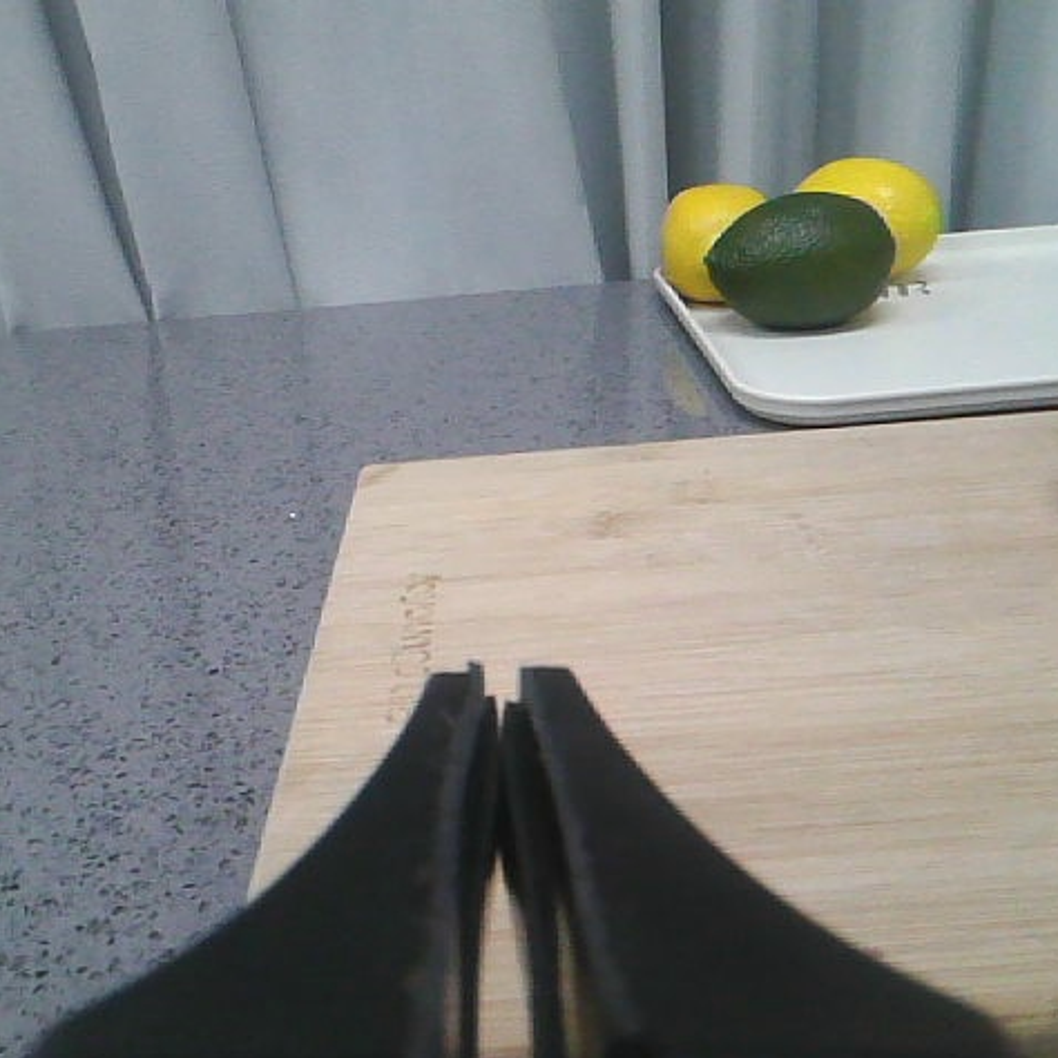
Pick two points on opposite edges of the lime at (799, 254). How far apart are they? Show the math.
True size ≈ 6.7 cm
Edges: (765, 203), (843, 320)
Apparent size = sqrt((843 - 765)^2 + (320 - 203)^2) = 141 px
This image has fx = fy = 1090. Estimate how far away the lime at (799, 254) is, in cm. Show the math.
Distance = focal length * true size / apparent size = 1090 * 6.7 / 141 = 51.8 cm
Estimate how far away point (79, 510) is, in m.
0.417
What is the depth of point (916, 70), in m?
0.655
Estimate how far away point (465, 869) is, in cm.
8.9
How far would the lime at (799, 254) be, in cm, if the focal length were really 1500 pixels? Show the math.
Distance = focal length * true size / apparent size = 1500 * 6.7 / 141 = 71.3 cm
